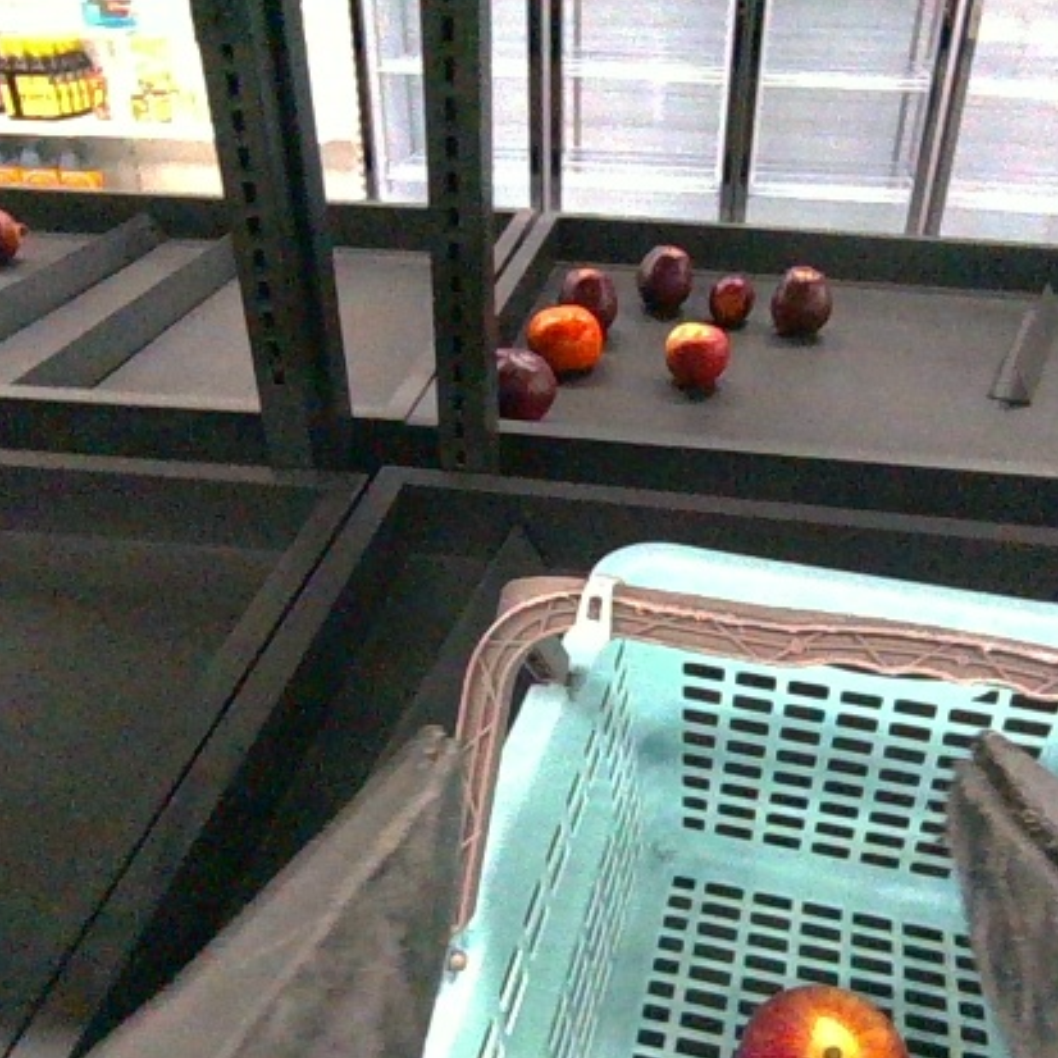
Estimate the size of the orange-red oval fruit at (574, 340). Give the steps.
Actual span: about 8.4 cm
Opposite edges: (529, 340), (600, 340)
Span in pixels = 600 - 529 = 71 px
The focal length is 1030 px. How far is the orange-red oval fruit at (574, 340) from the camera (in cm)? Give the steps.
Distance = focal length * actual span / span in pixels = 1030 * 8.4 / 71 = 121.9 cm
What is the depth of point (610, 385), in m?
1.205
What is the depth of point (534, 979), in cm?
39.4
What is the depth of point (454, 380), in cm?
82.2
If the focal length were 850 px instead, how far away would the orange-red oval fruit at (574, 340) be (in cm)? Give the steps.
Distance = focal length * actual span / span in pixels = 850 * 8.4 / 71 = 100.6 cm
